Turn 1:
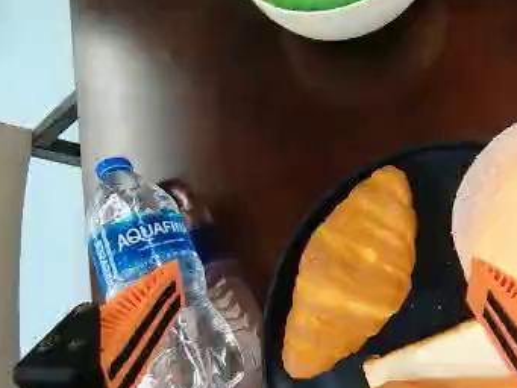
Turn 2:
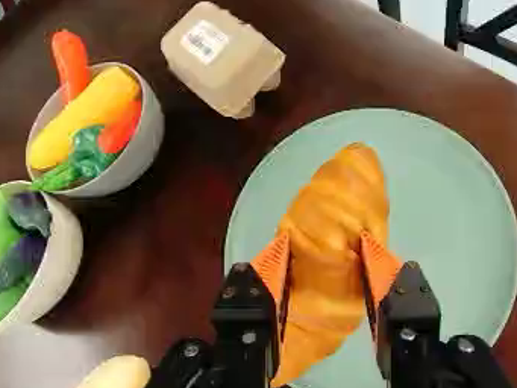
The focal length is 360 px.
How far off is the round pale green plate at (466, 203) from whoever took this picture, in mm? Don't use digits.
Two hundred seventy-eight millimetres.
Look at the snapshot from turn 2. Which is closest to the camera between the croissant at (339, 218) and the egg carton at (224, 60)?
The croissant.
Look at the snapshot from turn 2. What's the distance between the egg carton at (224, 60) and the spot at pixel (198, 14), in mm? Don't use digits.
Eighty-eight millimetres.
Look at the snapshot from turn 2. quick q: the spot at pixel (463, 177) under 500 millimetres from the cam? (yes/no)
Yes.
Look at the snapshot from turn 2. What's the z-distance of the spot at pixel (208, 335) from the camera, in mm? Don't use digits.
Three hundred sixty-one millimetres.
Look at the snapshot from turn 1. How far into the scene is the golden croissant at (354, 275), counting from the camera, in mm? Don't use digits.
Two hundred two millimetres.
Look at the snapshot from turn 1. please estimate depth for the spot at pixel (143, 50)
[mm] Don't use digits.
Three hundred eighty-five millimetres.
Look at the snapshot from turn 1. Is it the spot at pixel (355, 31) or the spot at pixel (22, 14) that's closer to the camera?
The spot at pixel (355, 31).
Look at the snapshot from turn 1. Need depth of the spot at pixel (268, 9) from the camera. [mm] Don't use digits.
Two hundred fifty-nine millimetres.
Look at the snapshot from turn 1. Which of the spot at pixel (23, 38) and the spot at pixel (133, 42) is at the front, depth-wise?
The spot at pixel (133, 42).
